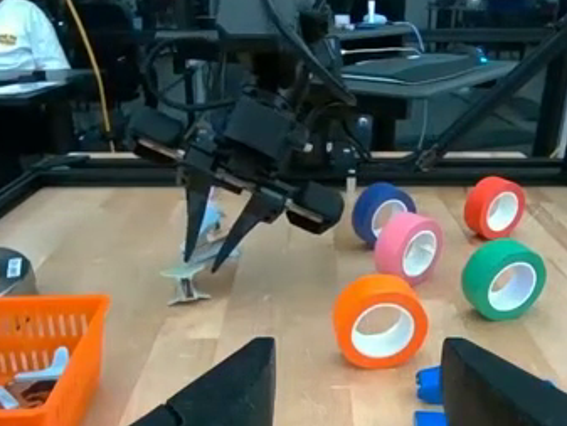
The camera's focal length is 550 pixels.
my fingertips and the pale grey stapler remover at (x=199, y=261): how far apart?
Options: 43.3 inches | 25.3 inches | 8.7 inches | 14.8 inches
14.8 inches
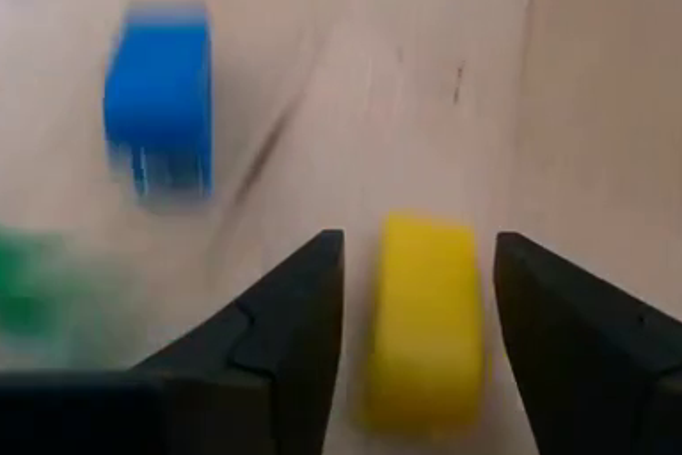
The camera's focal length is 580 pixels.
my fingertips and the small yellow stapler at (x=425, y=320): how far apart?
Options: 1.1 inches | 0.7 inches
0.7 inches
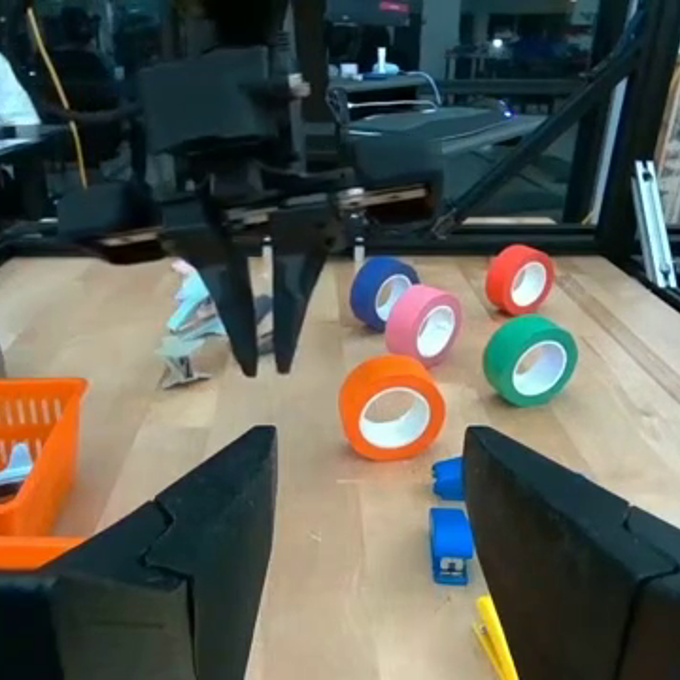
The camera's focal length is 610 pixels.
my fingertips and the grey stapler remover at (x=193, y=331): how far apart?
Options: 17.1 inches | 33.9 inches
17.1 inches
